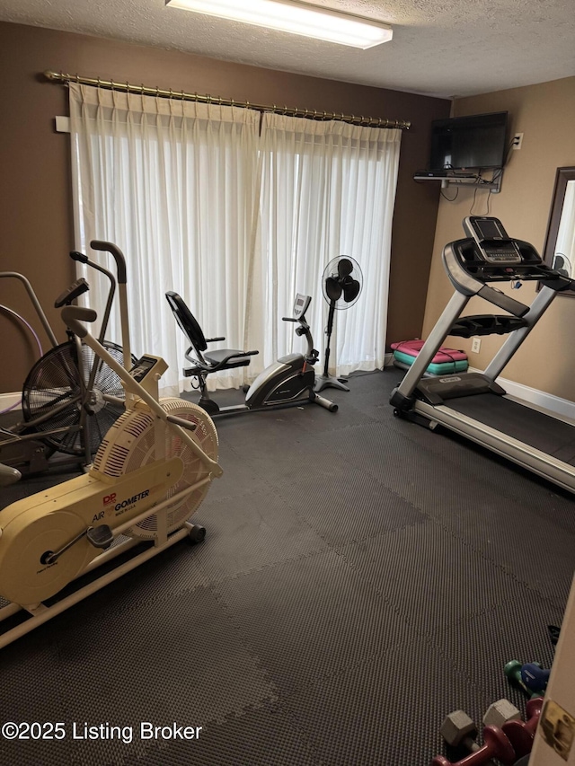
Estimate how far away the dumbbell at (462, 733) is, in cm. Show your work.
Opposite edges: (460, 709), (460, 751)
Actual size ≈ 12.1 cm
Size in pixels = 751 - 709 = 42 px
Focal length ≈ 520 px
Depth = focal length × actual size / size in pixels = 520 × 12.1 / 42 = 149.8 cm
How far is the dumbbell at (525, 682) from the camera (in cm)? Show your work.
Opposite edges: (503, 668), (544, 668)
Actual size ≈ 14.1 cm
Size in pixels = 544 - 503 = 41 px
Depth = focal length × actual size / size in pixels = 520 × 14.1 / 41 = 178.8 cm
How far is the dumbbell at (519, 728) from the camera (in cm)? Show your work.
Opposite edges: (529, 700), (513, 765)
Actual size ≈ 18.3 cm
Size in pixels = √((529 - 513)² + (765 - 700)²) = 67 px
Depth = focal length × actual size / size in pixels = 520 × 18.3 / 67 = 142.0 cm
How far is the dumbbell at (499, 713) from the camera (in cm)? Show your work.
Opposite edges: (483, 724), (518, 709)
Actual size ≈ 11.0 cm
Size in pixels = √((518 - 483)² + (724 - 709)²) = 38 px
Depth = focal length × actual size / size in pixels = 520 × 11.0 / 38 = 150.5 cm
